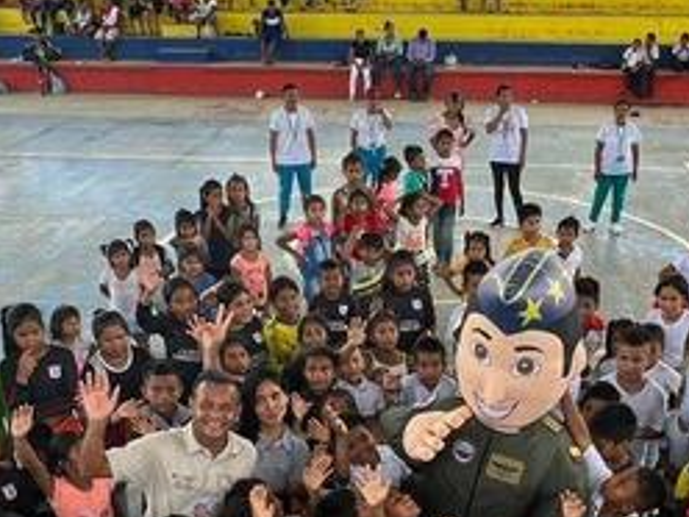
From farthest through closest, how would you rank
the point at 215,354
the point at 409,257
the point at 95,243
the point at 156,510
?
the point at 95,243
the point at 409,257
the point at 215,354
the point at 156,510

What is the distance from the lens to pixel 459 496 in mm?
4168

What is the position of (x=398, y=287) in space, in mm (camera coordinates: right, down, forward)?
(409, 235, 6910)

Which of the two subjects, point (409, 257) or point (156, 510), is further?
point (409, 257)

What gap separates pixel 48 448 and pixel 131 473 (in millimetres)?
998

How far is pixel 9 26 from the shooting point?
2656 centimetres

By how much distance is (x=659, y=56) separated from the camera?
72.7 feet

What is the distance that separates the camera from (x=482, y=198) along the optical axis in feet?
46.6

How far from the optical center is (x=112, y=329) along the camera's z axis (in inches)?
227

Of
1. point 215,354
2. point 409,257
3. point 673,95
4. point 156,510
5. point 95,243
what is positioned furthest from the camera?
point 673,95

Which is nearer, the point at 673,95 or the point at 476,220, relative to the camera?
the point at 476,220

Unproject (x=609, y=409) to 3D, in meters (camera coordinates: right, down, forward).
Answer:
(1.36, 0.78, 4.70)

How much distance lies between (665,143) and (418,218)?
1074 centimetres

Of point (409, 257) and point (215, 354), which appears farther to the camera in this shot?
point (409, 257)

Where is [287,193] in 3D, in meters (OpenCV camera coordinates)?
(-0.70, -0.79, 12.37)

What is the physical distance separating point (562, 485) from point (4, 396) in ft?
12.1

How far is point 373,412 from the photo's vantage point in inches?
221

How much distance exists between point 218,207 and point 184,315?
2.39 m

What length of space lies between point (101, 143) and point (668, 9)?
1470 centimetres

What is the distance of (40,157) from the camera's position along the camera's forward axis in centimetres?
1751

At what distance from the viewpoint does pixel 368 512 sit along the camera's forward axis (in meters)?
3.96

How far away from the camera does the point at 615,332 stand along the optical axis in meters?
5.37

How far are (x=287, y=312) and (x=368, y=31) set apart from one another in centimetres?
1881
